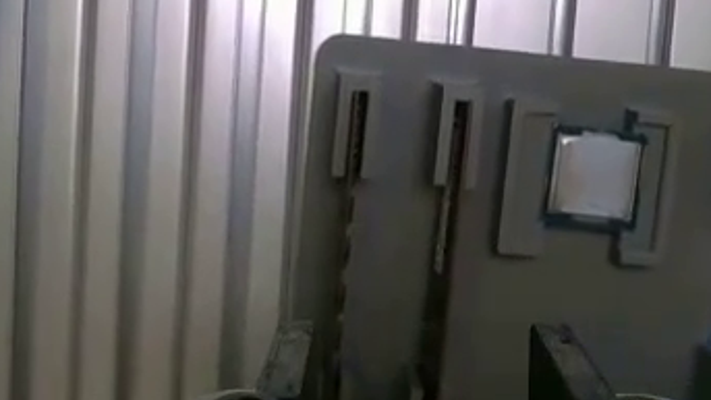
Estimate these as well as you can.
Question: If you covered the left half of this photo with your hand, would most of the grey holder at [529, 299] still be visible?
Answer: yes

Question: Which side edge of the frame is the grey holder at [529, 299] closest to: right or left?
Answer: right

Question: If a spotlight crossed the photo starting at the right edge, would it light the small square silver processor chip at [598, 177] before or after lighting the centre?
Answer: before

